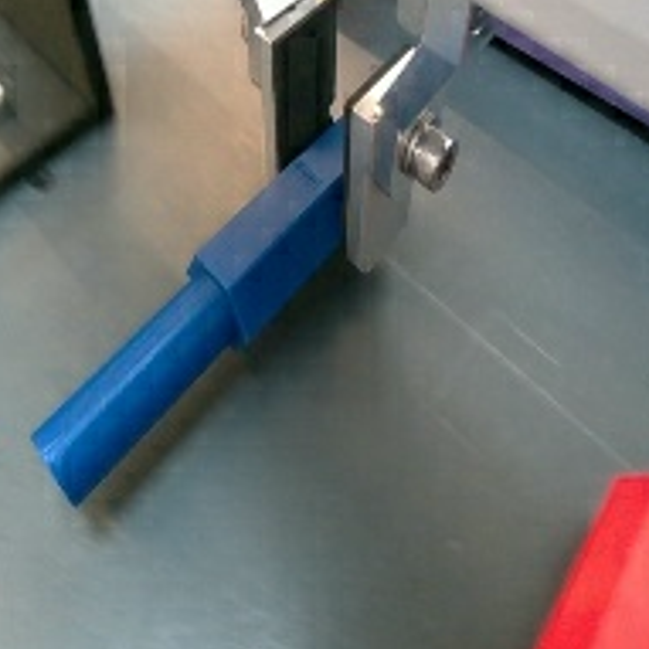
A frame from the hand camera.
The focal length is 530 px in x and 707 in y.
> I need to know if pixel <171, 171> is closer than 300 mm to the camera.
Yes.
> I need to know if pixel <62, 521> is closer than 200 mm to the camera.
Yes.
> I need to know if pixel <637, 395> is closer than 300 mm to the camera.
Yes.
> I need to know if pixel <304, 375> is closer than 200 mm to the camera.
Yes.
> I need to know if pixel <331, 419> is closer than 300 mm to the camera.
Yes.
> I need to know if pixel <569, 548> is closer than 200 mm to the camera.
Yes.
